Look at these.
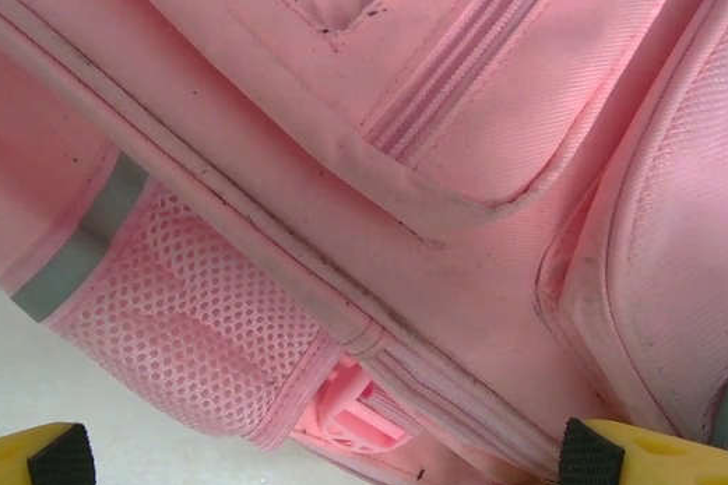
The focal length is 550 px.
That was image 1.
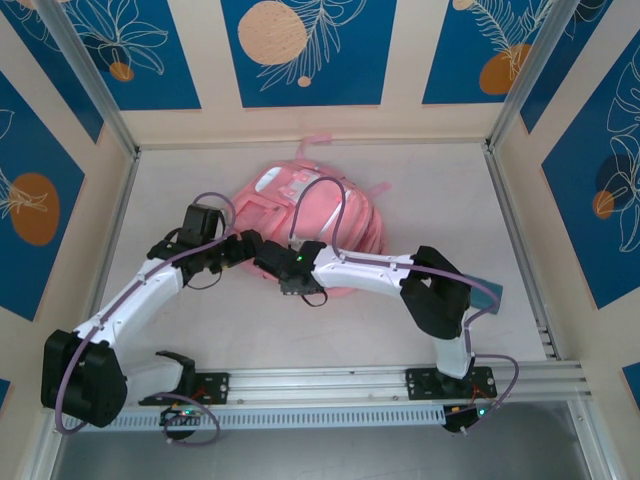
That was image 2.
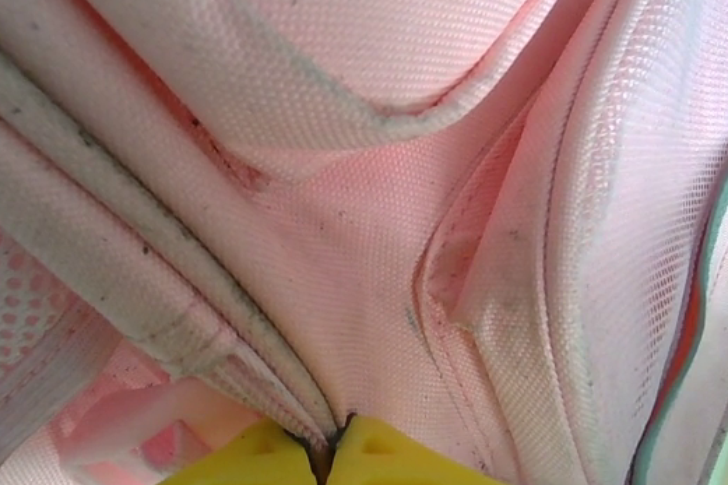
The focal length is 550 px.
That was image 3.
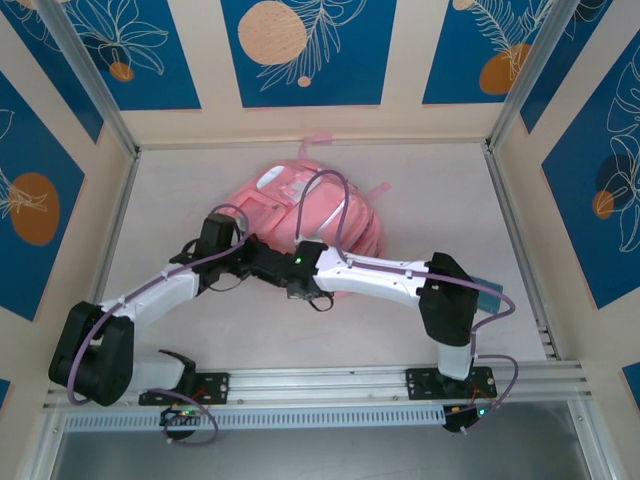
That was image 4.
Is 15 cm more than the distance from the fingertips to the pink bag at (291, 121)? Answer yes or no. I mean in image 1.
Yes.
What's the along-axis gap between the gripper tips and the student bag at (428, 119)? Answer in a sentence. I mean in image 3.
The approach depth from the fingertips to the student bag at (428, 119) is about 1.1 cm.
